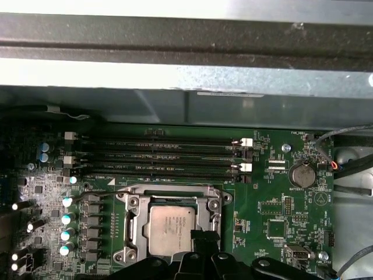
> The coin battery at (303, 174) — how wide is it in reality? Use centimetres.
2.3
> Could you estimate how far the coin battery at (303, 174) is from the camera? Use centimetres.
20.0
